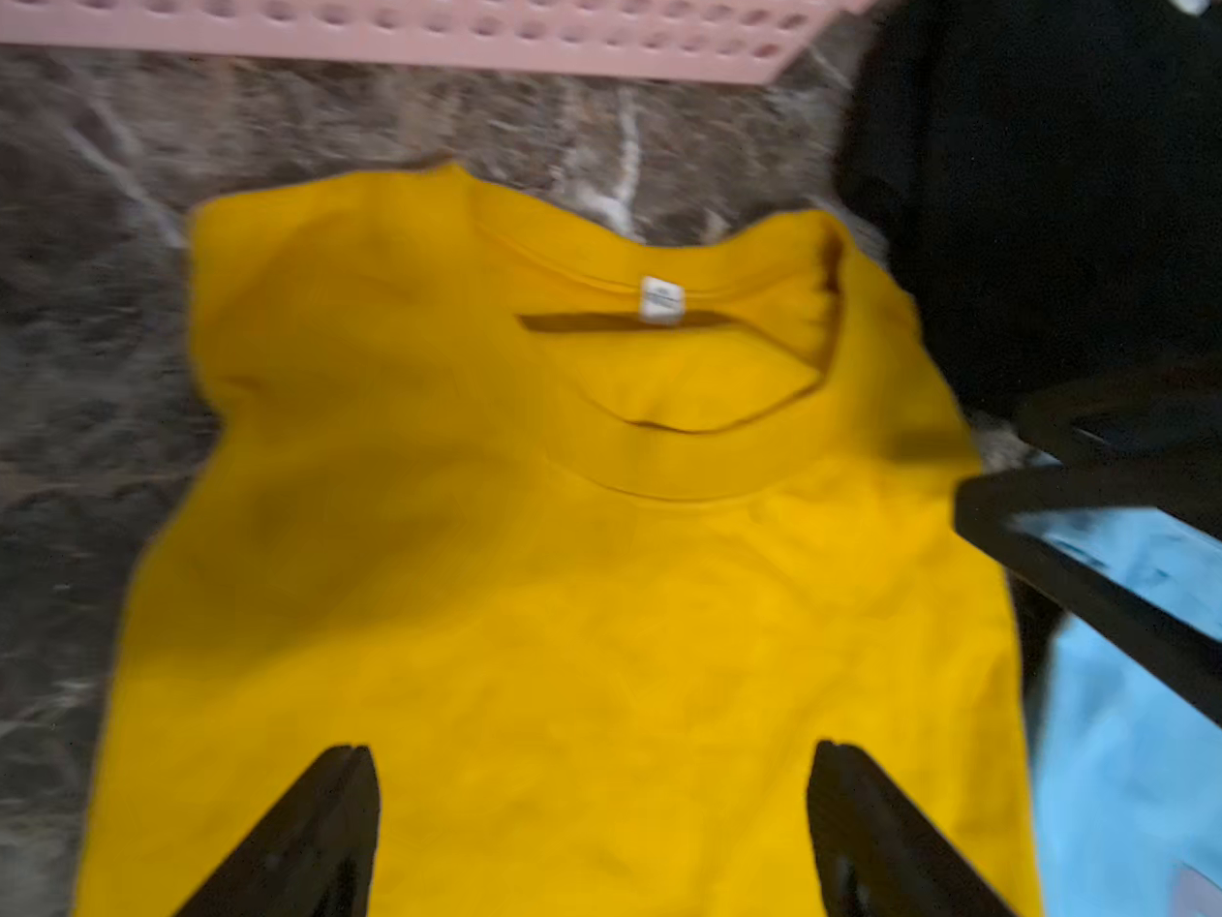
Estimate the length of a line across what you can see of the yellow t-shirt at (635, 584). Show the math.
True size ≈ 26.9 cm
Edges: (133, 584), (1002, 584)
Size in pixels = 1002 − 133 = 869 px
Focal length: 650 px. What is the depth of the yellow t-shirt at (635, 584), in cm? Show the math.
Distance = focal length × true size / size in pixels = 650 × 26.9 / 869 = 20.1 cm
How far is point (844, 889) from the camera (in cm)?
8.6
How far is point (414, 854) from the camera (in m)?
0.168
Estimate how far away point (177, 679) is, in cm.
15.7
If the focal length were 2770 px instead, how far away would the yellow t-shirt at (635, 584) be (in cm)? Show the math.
Distance = focal length × true size / size in pixels = 2770 × 26.9 / 869 = 85.7 cm
